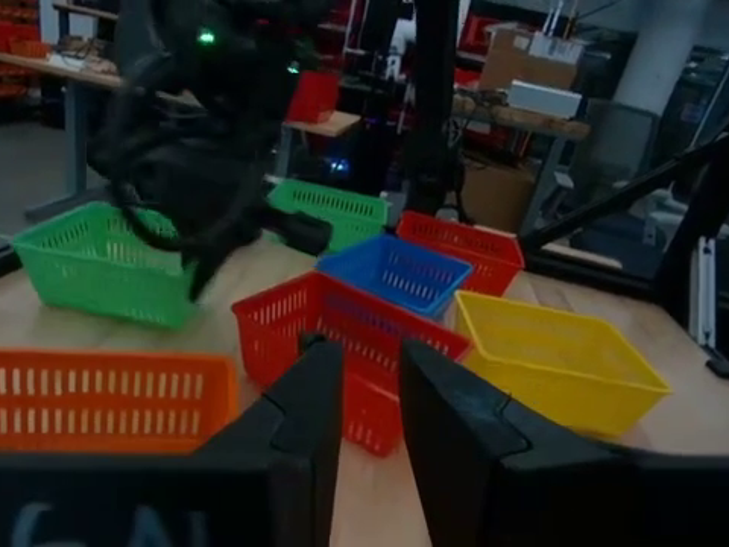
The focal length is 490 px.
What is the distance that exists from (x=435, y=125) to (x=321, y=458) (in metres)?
0.626

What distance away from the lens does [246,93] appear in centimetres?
33.0

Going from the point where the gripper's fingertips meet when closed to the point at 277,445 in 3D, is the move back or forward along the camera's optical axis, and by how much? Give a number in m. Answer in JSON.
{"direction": "back", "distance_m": 0.050}

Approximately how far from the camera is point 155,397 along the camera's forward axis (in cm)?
28.6

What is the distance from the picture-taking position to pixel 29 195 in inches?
109.91

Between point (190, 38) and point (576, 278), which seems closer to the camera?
point (190, 38)

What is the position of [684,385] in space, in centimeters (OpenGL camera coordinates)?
(33.6, -11.8, -53.6)

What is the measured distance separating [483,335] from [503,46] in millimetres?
2609

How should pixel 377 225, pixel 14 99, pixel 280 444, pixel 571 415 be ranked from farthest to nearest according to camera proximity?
pixel 14 99 → pixel 377 225 → pixel 571 415 → pixel 280 444

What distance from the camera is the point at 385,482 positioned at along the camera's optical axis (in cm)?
30.7

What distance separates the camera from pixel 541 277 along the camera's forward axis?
75.8 cm

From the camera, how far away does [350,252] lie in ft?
1.744

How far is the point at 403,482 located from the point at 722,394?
16.48 inches

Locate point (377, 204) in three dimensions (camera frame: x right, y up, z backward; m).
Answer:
(0.017, 0.098, -0.707)

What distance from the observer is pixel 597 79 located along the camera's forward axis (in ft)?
12.396

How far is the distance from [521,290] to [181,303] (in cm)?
46.2

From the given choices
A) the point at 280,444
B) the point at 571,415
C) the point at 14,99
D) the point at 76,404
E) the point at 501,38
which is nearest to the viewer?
the point at 280,444

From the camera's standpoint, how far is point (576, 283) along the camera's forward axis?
76.2cm

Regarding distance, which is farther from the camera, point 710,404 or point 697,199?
point 697,199

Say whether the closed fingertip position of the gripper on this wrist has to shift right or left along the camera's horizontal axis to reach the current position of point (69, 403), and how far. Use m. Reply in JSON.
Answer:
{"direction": "left", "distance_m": 0.176}

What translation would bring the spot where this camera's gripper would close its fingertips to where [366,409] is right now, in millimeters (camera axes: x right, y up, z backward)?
(-2, -68, -210)

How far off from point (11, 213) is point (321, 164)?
174.9 centimetres

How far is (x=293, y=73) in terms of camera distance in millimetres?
349

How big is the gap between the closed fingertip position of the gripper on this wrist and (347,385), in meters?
0.218

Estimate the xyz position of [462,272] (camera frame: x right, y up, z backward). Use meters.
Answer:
(0.108, 0.001, -0.559)

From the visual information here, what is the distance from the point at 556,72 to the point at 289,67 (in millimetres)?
2717
